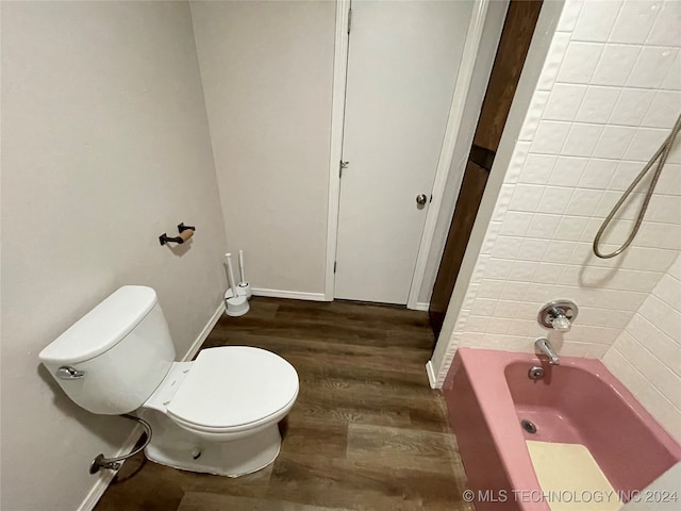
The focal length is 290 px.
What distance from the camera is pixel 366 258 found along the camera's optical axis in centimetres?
199

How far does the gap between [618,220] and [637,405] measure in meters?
0.74

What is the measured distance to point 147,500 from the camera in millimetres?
1084

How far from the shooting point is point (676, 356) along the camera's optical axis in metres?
1.02

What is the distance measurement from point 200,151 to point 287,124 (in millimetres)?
504

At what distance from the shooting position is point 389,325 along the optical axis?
1979 mm

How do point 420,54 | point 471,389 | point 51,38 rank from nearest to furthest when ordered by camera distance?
point 51,38 → point 471,389 → point 420,54

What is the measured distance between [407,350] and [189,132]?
1732 millimetres

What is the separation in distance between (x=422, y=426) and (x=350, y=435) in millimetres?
355

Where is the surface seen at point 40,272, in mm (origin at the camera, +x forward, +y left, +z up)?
(815, 852, -47)

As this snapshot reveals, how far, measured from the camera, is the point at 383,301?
2160mm

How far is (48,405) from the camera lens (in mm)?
871

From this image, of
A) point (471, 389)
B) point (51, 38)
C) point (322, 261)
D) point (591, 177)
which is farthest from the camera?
point (322, 261)

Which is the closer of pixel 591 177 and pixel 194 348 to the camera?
pixel 591 177

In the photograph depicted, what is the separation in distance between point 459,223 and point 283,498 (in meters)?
1.53

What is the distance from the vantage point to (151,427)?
3.84 ft

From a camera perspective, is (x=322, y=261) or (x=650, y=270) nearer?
(x=650, y=270)

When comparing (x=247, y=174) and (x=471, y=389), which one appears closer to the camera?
(x=471, y=389)

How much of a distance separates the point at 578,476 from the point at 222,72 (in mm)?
2469

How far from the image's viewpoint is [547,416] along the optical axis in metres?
1.37

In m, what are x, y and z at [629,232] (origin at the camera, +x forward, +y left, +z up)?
(1.05, -1.06, 0.08)

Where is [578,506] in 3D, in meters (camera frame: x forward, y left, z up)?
(1.08, -0.90, -0.94)

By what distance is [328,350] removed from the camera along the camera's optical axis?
5.76 ft
